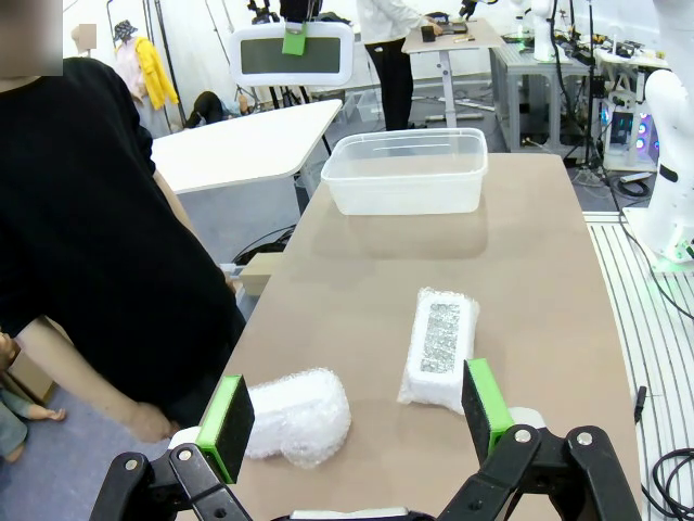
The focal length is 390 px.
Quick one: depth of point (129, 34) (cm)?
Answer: around 299 cm
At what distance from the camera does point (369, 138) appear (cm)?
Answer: around 88 cm
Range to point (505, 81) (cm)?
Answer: around 224 cm
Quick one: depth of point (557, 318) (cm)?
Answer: around 53 cm
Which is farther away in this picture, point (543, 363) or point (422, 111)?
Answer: point (422, 111)
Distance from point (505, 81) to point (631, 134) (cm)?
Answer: around 92 cm
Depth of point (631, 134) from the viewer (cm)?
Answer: around 200 cm
